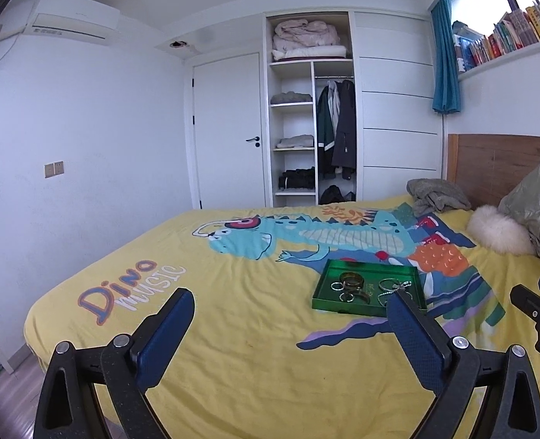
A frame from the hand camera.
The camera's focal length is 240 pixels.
(1) Camera-to-point <289, 197> range?
a. 2.18 meters
b. 4.67 meters
Solution: a
(2) What is the depth value of point <345, 73>?
a. 2.77 meters
b. 0.75 meters
c. 1.16 meters
d. 1.79 meters
Solution: d
(3) How far do you reckon point <244, 257> is from point <289, 197>?
a. 0.38 meters
b. 0.72 meters
c. 1.38 meters
d. 0.20 meters
Solution: c
